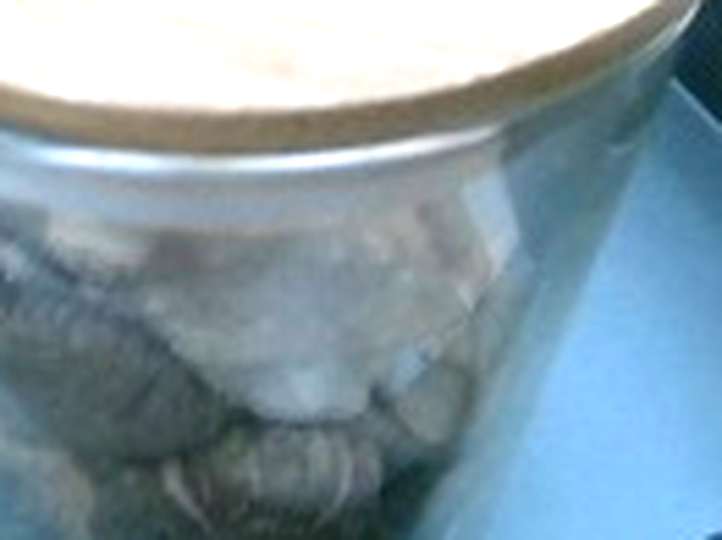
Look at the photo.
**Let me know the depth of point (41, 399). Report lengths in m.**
Approximately 0.085 m

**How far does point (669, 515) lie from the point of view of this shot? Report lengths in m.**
Approximately 0.142 m

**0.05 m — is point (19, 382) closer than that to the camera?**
No

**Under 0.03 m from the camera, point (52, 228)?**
No

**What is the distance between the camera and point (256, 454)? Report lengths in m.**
Approximately 0.089 m

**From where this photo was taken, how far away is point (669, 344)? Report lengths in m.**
Approximately 0.154 m

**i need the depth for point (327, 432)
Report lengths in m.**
Approximately 0.088 m

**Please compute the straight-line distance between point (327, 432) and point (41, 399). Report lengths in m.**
Approximately 0.021 m

